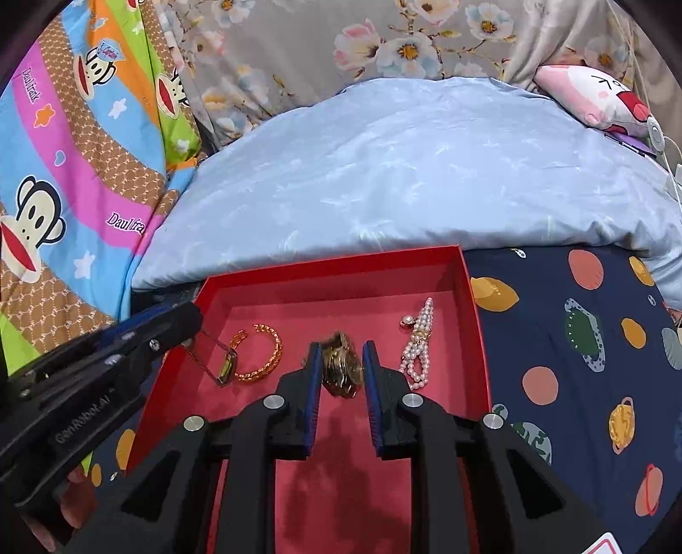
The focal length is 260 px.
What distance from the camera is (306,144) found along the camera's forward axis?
517 mm

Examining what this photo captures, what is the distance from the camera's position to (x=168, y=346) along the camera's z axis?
0.337ft

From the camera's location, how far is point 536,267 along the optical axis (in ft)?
0.634

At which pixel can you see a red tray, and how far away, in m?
[477, 332], 0.135 m

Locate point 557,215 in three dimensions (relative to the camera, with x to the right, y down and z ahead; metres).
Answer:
(0.217, -0.072, 0.193)

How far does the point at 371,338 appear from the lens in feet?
0.678

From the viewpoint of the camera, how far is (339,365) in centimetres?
11.5

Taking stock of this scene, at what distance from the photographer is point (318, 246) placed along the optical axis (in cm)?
25.3

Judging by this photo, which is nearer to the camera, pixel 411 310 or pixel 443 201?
pixel 411 310

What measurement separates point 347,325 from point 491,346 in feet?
0.388

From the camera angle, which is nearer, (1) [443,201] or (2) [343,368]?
(2) [343,368]

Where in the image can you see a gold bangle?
(260, 353)

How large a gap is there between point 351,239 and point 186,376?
20.4 centimetres

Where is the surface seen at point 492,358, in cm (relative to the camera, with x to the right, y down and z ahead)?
(10.8, 5.1, 16.4)

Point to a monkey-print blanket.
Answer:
(64, 179)

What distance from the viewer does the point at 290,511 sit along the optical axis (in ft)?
0.418

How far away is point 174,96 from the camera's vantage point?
0.584 meters

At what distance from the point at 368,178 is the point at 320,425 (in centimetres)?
28.9

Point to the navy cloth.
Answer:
(575, 341)

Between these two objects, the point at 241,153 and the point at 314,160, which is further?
the point at 241,153

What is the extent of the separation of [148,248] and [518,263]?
1.896ft

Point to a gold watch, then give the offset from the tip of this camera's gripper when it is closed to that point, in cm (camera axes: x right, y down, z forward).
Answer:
(227, 366), offset (-10.8, 3.7, 9.2)
